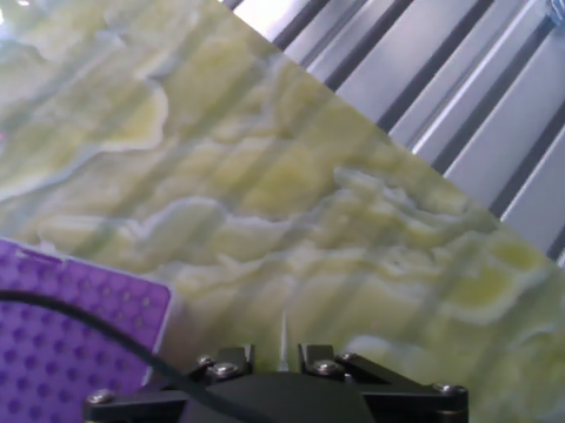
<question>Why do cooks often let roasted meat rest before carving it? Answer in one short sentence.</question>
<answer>Resting helps the meat keep more of its juices when it's cut.</answer>
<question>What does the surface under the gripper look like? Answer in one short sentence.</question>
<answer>It's a glossy, yellow-green surface with pale, wavy, marble-like patterns.</answer>
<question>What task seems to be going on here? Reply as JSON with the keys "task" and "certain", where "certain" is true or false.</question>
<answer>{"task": "the gripper may be about to handle the purple object, but it isn't holding it yet", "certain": false}</answer>
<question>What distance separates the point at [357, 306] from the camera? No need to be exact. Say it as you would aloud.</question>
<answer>twenty-eight centimetres</answer>
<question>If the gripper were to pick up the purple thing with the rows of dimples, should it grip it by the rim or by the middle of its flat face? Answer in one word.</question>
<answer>Rim</answer>
